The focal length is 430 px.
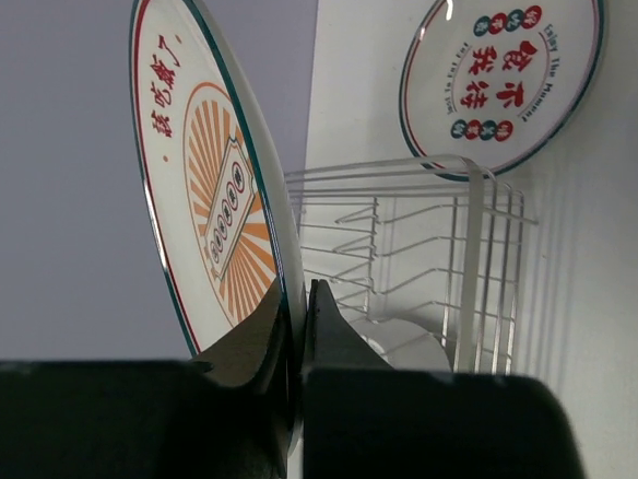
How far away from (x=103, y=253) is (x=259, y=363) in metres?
0.501

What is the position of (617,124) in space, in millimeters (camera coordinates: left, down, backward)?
(-212, -82, -299)

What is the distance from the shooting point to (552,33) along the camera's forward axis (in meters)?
0.339

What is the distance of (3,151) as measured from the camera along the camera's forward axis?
0.452 metres

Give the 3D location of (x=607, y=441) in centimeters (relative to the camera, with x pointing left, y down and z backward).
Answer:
(-20.1, 14.0, -29.5)

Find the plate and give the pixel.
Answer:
(208,189)

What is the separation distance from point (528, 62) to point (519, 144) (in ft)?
0.225

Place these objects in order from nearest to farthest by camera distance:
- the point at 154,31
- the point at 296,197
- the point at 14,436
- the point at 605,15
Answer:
1. the point at 14,436
2. the point at 154,31
3. the point at 605,15
4. the point at 296,197

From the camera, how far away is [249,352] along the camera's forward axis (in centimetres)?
8.2

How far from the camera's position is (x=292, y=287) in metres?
0.112

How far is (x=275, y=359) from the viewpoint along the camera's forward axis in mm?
81

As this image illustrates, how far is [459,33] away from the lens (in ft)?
1.358

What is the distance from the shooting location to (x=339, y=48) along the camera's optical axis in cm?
59.1

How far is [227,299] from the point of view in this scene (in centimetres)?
19.9

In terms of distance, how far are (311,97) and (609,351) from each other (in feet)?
1.641

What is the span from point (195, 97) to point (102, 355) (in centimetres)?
45.3

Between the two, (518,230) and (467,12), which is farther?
(467,12)

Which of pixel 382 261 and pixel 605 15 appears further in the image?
pixel 382 261
